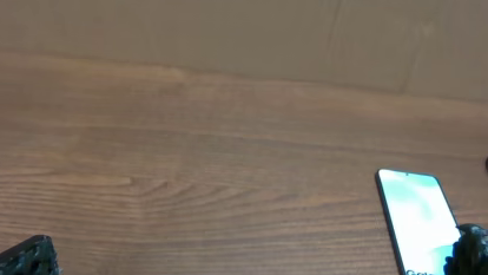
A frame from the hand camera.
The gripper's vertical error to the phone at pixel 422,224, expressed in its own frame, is 205 mm down.
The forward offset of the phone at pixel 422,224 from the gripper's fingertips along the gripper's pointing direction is 245 mm.
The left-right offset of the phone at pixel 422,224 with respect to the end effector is 190 mm right.
